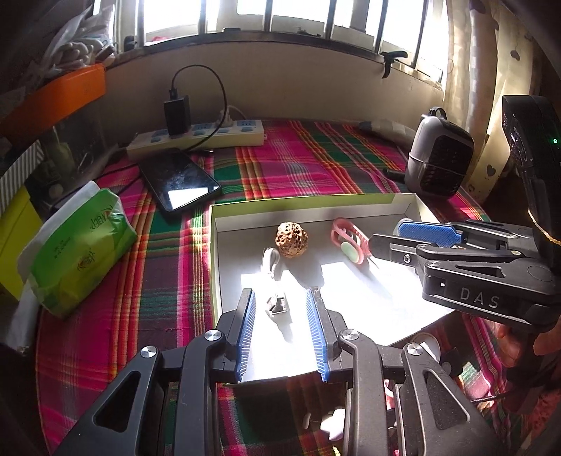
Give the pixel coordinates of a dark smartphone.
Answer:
[178, 182]

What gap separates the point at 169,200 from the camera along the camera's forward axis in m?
0.23

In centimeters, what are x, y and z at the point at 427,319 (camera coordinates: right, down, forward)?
(14.0, 7.7, 16.0)

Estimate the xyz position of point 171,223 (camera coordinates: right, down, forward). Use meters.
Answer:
(-0.119, -0.016, 0.214)

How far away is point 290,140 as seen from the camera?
14.81 inches

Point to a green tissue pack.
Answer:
(81, 252)

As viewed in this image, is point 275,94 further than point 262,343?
Yes

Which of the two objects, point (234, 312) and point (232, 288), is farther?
point (232, 288)

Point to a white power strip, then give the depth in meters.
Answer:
[200, 137], 0.317 meters

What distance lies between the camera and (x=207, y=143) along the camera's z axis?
326mm

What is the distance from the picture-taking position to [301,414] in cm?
11.1

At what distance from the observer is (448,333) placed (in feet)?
0.49

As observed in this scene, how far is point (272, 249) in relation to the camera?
18.7cm

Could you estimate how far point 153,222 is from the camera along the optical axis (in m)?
0.21

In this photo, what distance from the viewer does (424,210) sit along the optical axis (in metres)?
0.22

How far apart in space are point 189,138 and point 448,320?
0.44 metres

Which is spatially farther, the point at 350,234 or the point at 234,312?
the point at 350,234

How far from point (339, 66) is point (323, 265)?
47.6 cm

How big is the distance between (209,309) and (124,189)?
23.4cm

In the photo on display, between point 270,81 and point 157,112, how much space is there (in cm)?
25.8
